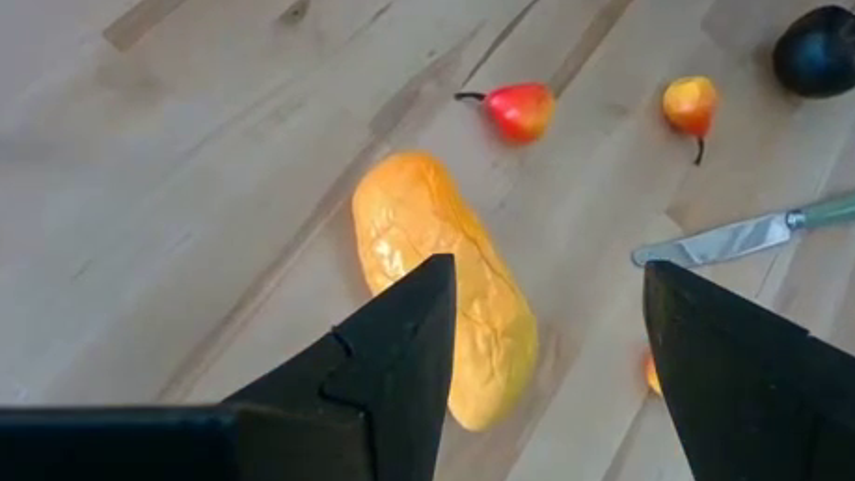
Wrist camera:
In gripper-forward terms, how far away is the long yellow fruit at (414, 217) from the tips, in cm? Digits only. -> 12
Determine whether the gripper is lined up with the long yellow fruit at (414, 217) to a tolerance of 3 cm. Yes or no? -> No.
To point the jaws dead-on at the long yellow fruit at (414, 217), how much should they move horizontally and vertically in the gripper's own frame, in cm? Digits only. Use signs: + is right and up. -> (-4, -4)
